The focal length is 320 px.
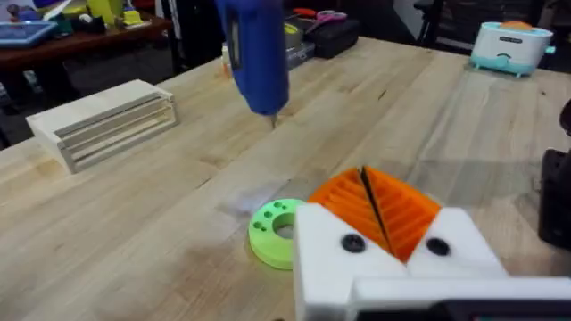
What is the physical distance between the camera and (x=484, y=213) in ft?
1.295

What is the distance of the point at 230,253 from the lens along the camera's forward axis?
0.348 m

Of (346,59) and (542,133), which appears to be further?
(346,59)

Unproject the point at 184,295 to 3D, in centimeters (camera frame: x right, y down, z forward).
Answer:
(-9.4, 12.6, 31.0)

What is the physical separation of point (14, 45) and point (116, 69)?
193.6 centimetres

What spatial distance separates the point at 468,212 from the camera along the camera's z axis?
0.400m

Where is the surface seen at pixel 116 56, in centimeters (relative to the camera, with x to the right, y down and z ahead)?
(-167.5, -107.7, 326.3)

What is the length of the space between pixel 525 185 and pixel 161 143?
1.739 feet

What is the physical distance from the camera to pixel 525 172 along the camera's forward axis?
45.7 centimetres

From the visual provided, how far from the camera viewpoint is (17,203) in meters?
0.409

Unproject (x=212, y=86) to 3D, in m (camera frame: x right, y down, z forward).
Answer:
(-0.149, -0.164, 0.687)

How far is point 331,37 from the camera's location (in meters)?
0.782

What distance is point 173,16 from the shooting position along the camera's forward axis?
2.624m

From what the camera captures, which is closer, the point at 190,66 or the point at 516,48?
the point at 516,48

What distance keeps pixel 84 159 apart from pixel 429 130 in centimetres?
54.0

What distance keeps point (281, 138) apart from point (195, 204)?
184 mm

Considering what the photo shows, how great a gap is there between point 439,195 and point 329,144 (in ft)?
0.575

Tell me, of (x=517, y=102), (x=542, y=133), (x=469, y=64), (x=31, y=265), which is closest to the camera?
(x=31, y=265)

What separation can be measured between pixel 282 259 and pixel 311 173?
6.33 inches

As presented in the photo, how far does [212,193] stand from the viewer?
423 millimetres

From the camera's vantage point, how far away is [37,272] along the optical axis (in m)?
0.331

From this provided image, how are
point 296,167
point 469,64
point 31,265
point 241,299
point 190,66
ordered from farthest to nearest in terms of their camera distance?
point 190,66 > point 469,64 > point 296,167 > point 31,265 > point 241,299

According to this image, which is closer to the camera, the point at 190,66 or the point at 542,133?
the point at 542,133
